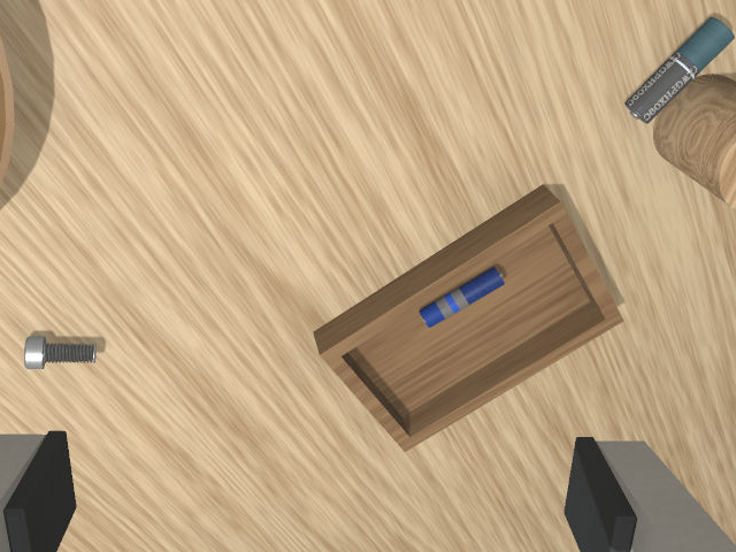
As for the point at (168, 115) and the tray at (478, 336), the farther away is the tray at (478, 336).
In camera coordinates, the cylinder at (735, 143) has a depth of 332 mm.
The battery at (461, 297) lies at roughly 394 mm from the camera.
The straight-line distance between the cylinder at (735, 143) and the tray at (478, 336) is 155 mm.
The bolt at (55, 353) is at a depth of 360 mm.
Measured from the camera, the farther of the point at (351, 292) and the point at (679, 349) is the point at (679, 349).
The point at (110, 231) is at a depth of 346 mm.
The distance from the camera to the point at (476, 189) comes out to 378 mm.
